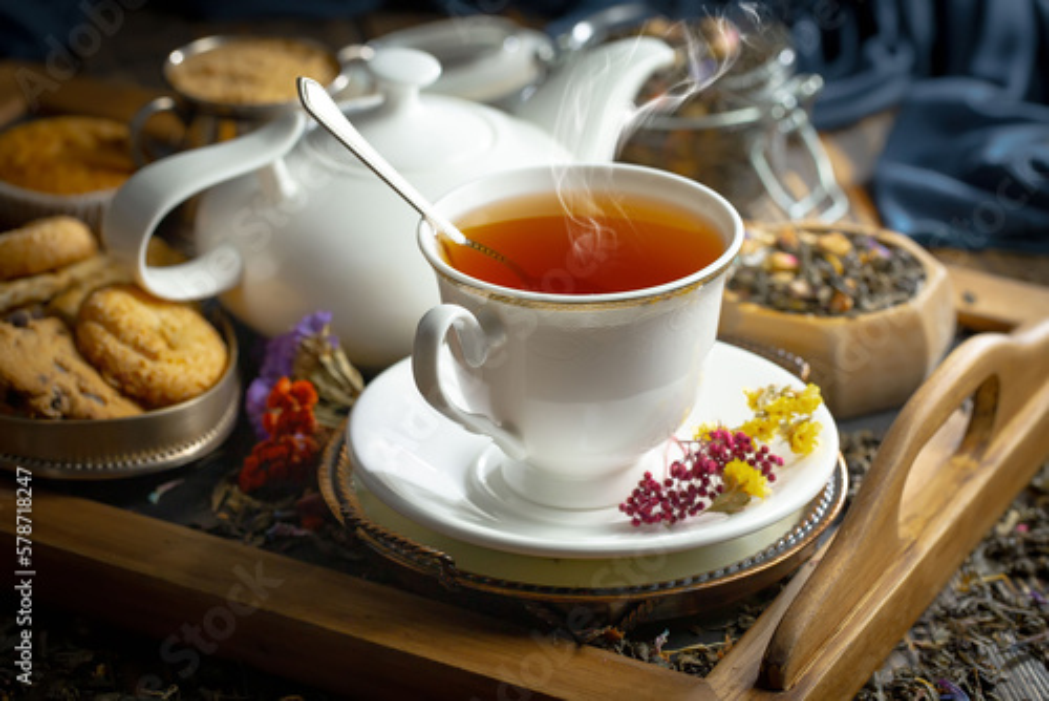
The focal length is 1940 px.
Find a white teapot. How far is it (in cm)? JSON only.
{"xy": [347, 210], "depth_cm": 70.0}
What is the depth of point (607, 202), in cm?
62.4
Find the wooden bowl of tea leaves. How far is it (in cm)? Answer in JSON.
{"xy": [844, 307], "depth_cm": 71.2}
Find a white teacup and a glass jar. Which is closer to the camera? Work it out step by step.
White teacup: pixel (571, 349), depth ≈ 57.7 cm
Glass jar: pixel (743, 131), depth ≈ 86.5 cm
Comparison: 57.7 < 86.5
Closer to the camera: white teacup
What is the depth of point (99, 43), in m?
1.124
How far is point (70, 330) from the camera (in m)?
0.682
